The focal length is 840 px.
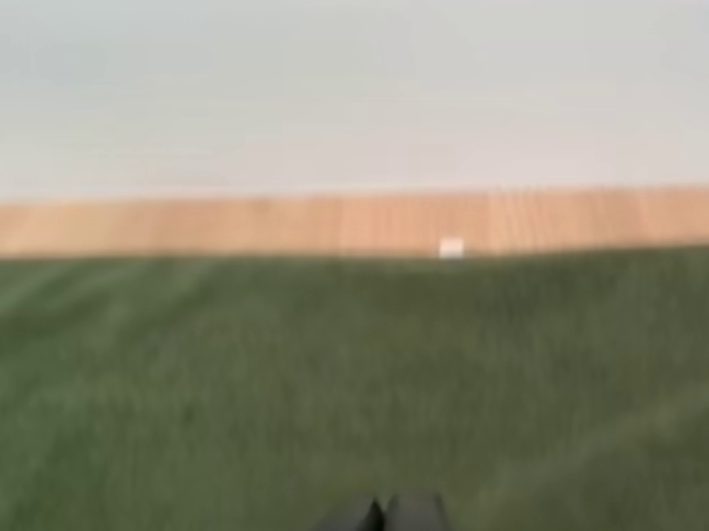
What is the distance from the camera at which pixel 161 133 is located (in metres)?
0.442

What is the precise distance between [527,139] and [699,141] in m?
0.088

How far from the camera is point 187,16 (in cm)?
40.3

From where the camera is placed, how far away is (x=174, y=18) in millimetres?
405

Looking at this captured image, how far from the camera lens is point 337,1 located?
390mm

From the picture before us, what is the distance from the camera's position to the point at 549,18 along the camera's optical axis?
383 millimetres

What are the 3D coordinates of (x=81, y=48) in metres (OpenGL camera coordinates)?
(-0.125, 0.101, -0.419)

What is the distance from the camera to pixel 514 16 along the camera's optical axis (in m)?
0.385

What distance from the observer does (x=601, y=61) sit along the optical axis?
393 millimetres

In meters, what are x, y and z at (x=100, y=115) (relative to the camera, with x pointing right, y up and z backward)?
(-0.122, 0.073, -0.439)

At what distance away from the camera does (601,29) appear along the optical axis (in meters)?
0.383

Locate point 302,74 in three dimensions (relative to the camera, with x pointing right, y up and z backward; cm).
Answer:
(-2.4, 9.1, -41.5)

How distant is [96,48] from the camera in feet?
1.372
